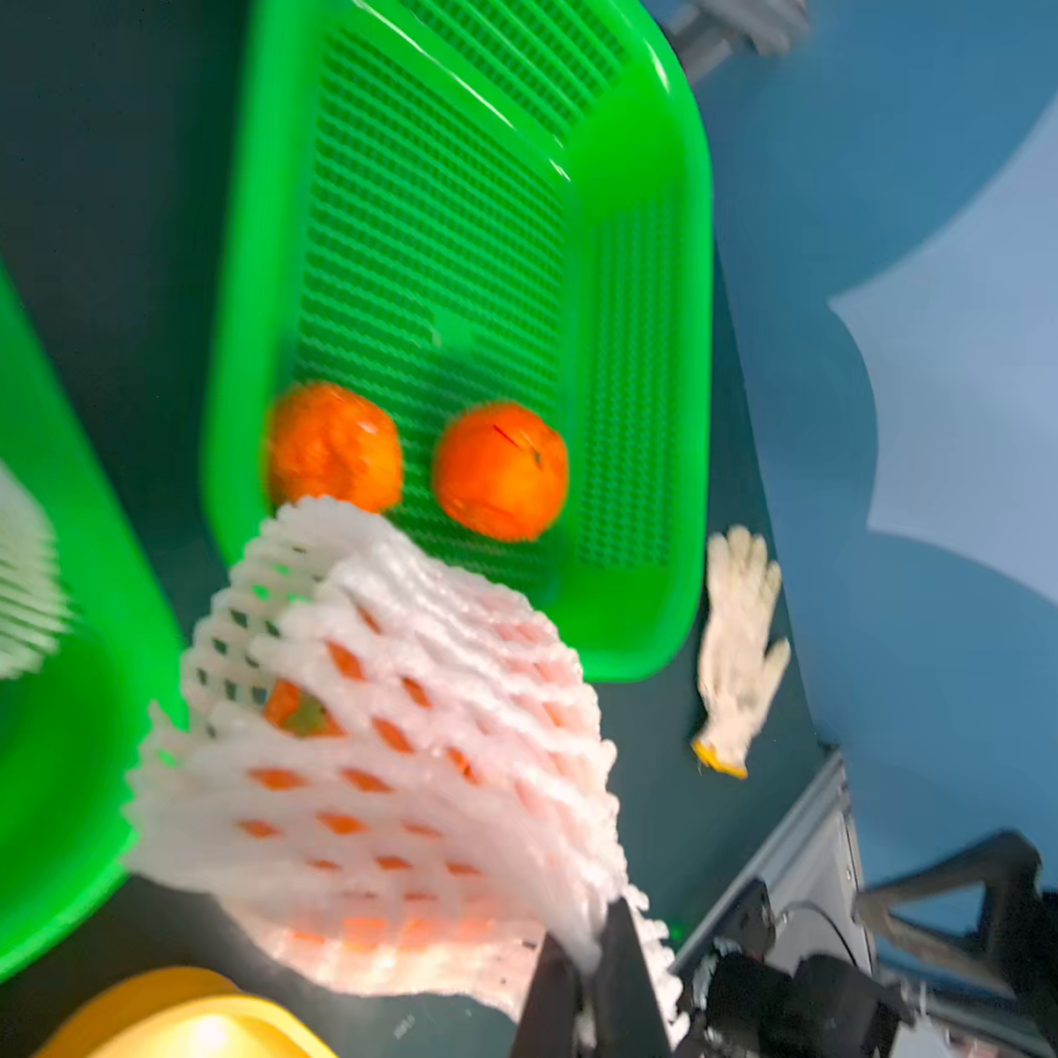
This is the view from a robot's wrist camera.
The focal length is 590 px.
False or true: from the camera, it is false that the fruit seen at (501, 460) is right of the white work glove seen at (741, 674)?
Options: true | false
true
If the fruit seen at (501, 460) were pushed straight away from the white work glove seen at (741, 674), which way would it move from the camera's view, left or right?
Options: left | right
left
